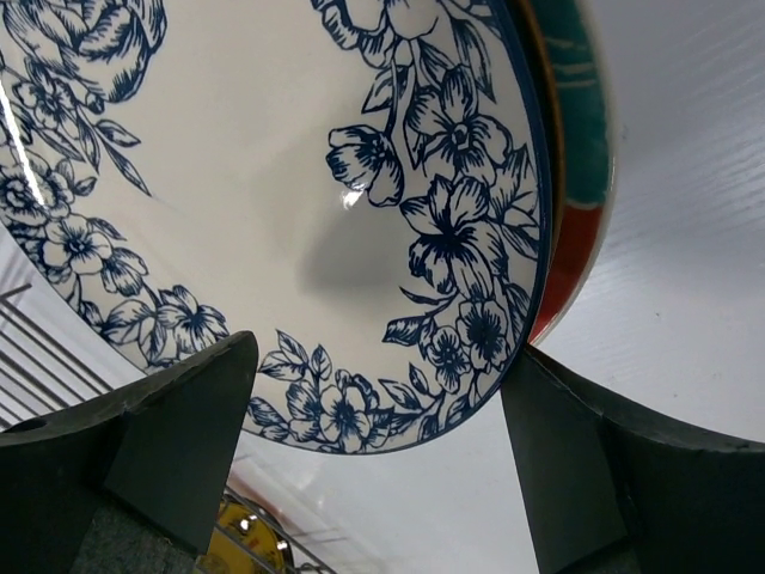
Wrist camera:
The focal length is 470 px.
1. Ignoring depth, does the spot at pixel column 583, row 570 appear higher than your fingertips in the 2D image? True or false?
false
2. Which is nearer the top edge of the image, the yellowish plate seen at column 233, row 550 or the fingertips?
the fingertips
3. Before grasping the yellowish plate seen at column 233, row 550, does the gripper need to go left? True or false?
true
